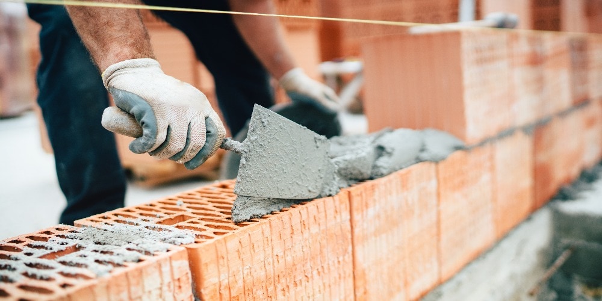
Which one is more in the foreground, the point at (434, 124) or the trowel @ (264, 162)?
=> trowel @ (264, 162)
how far away is the hollow brick @ (465, 208) from the camera in this shot
In cm, please. No need to be exact. Leave out the unit.
=> 107
Is the point at (268, 136) in excess of 110 cm from the lens? (Y/N)
=> N
